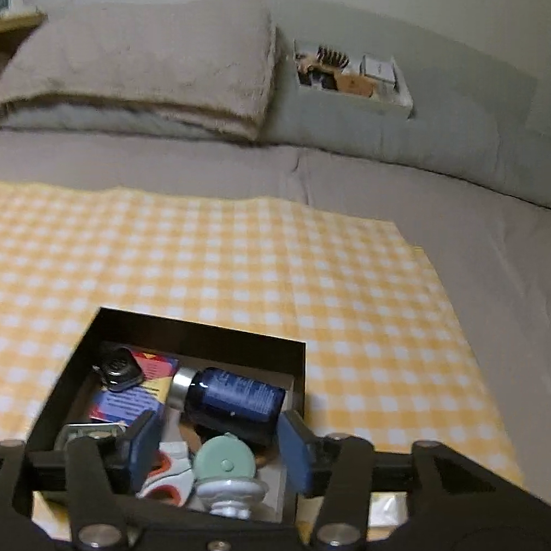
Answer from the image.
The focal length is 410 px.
Say someone nudges the black key fob at (118, 367) straight away from the middle of the picture. Would it slide left or right?
A. right
B. left
B

Could the gripper sweep through the whole left half of the photo and hit the black key fob at (118, 367)?
A. yes
B. no
A

